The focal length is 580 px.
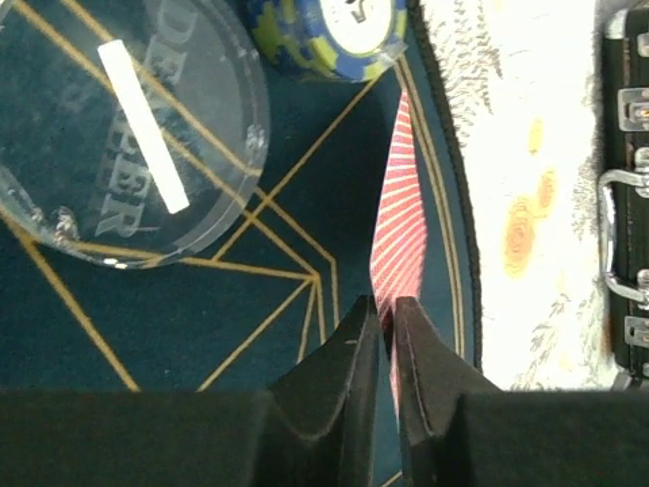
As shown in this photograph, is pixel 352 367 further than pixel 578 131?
No

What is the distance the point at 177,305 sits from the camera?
0.480ft

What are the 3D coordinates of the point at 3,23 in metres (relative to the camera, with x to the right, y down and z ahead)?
(-0.055, -0.038, 0.106)

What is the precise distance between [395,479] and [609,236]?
264 millimetres

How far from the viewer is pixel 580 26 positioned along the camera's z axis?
325 millimetres

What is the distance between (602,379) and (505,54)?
321 millimetres

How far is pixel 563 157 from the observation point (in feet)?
1.085

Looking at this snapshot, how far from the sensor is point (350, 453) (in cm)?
8.9

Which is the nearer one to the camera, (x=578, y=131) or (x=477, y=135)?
(x=477, y=135)

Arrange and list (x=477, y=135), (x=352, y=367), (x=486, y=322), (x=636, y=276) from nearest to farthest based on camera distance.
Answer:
(x=352, y=367), (x=477, y=135), (x=486, y=322), (x=636, y=276)

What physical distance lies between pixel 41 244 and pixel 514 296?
24.5cm

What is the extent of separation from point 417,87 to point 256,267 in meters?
0.092

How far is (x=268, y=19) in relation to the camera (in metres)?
0.144

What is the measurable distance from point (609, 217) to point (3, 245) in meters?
0.380

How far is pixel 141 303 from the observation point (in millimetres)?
139

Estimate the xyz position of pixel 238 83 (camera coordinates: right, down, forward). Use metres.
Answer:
(-0.020, -0.038, 0.140)

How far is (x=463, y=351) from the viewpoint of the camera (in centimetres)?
25.9

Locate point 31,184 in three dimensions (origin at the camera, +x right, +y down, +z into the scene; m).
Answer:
(-0.054, -0.011, 0.114)

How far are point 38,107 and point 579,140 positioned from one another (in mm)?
319

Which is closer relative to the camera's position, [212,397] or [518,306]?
[212,397]

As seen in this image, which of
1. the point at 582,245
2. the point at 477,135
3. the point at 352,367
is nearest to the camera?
the point at 352,367

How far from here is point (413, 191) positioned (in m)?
0.174

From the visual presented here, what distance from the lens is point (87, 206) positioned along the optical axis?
122 mm
